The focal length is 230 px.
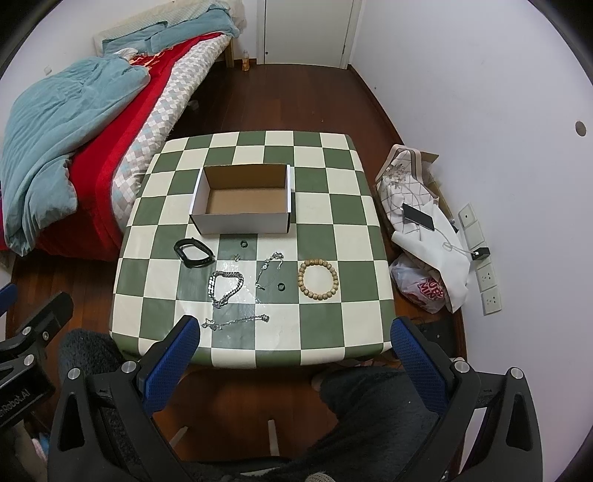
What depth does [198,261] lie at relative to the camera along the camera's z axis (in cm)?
39.5

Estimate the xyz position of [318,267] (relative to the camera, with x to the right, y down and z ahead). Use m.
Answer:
(0.043, 0.029, 0.418)

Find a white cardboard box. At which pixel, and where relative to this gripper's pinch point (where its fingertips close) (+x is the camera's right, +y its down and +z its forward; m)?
[243, 200], offset (-0.110, -0.144, 0.335)

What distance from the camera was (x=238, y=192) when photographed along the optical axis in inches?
18.57

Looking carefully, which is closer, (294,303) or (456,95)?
(294,303)

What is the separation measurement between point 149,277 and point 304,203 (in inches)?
13.89

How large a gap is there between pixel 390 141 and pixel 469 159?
71.0 centimetres

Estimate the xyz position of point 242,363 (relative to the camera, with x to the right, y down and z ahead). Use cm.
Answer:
(-8.8, 18.7, 34.3)

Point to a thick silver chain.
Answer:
(225,287)

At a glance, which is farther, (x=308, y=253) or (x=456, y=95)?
(x=456, y=95)

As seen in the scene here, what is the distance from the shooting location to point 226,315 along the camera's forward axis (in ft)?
1.208

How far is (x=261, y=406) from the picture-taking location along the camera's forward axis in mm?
660

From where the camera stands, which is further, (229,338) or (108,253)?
(108,253)

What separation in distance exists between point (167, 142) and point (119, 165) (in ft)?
0.521

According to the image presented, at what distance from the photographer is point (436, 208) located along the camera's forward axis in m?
0.825

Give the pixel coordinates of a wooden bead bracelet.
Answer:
(318, 280)

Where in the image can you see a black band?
[193,253]

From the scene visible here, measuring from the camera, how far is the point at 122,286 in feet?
1.198

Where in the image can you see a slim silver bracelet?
(269, 269)

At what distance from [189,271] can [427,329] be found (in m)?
0.881

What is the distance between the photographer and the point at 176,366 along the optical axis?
7.7cm

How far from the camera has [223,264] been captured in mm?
406

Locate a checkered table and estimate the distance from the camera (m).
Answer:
(334, 208), 0.475 m
